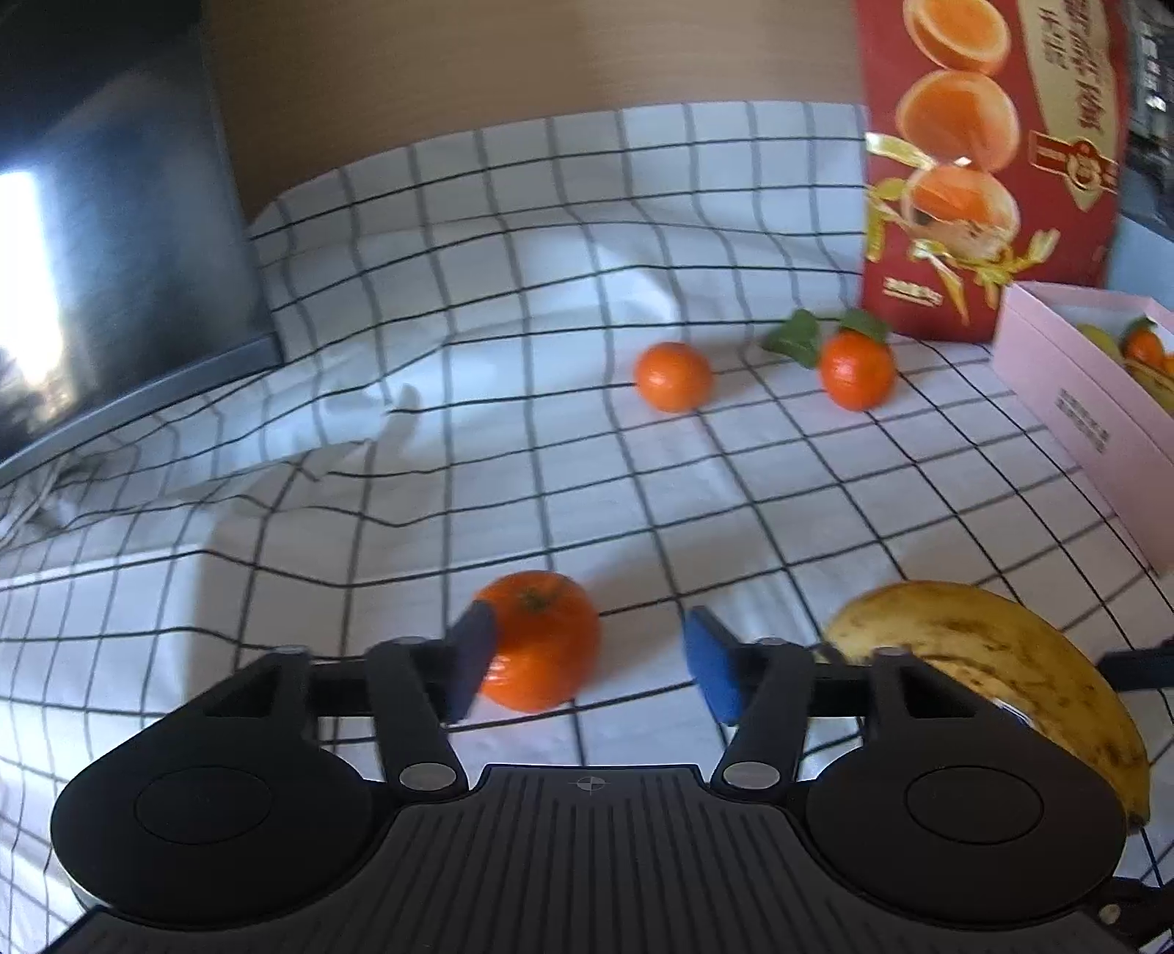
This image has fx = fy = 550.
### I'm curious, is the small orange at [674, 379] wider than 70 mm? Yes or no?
No

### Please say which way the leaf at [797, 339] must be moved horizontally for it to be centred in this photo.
Left

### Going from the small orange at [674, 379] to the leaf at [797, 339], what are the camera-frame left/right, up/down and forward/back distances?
84 mm right, 35 mm up, 32 mm forward

